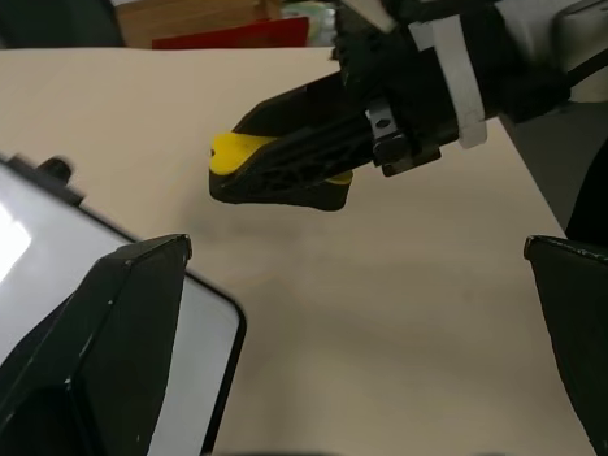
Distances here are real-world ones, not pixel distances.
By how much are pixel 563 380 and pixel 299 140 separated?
13.9cm

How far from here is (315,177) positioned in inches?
8.44

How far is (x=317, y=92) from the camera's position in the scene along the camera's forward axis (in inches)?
8.99

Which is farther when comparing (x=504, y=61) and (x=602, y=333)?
(x=504, y=61)

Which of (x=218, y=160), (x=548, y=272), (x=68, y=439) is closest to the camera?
(x=68, y=439)

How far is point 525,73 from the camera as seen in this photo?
20.3cm

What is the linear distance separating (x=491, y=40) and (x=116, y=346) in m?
0.187

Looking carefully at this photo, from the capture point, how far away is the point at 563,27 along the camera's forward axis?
198mm

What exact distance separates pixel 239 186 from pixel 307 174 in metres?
0.031

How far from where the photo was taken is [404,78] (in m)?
0.200

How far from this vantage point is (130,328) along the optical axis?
74mm

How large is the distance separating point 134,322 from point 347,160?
0.148 m

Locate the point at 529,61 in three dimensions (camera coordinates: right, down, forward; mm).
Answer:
(92, -68, 203)

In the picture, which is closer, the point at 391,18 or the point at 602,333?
the point at 602,333

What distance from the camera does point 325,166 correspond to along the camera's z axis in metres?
0.210

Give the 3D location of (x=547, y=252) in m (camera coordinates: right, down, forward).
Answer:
(0.047, 0.005, 0.097)

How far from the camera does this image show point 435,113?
0.662ft
